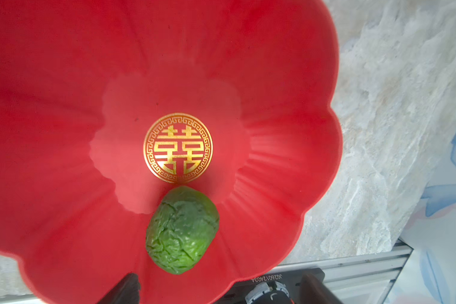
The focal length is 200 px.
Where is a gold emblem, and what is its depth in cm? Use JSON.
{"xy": [178, 143], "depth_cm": 17.6}
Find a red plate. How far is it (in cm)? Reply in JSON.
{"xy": [114, 96], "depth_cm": 15.0}
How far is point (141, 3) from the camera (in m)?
0.118
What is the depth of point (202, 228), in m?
0.148
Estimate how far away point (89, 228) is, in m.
0.164
